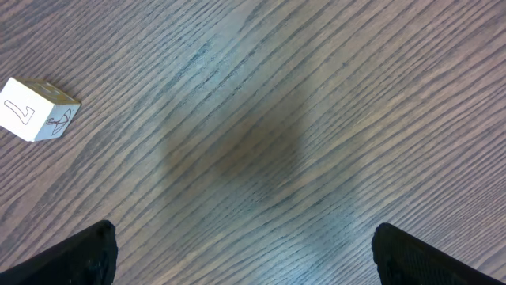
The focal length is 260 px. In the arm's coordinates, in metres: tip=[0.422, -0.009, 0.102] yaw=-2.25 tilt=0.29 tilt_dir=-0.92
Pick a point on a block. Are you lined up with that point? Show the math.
Block: at (39, 109)
Going straight down, the gripper lands at: (241, 166)
Gap right in the picture ≈ -0.128 m
Gap up in the picture ≈ 0.044 m
Picture right, in the arm's axes = (cos(yaw), sin(yaw)) = (cos(-2.25), sin(-2.25)) = (-0.628, -0.778)
Picture up, in the arm's axes = (-sin(yaw), cos(yaw)) = (0.778, -0.628)
Move = gap right × picture right + gap up × picture up = -0.128 × (-0.628, -0.778) + 0.044 × (0.778, -0.628) = (0.115, 0.072) m
Target = tip + move = (0.422, -0.009) + (0.115, 0.072) = (0.537, 0.063) m
Length of the move = √(0.115² + 0.072²) = 0.136 m
Lined up (within 0.02 m)? 0.136 ≥ 0.02, so no
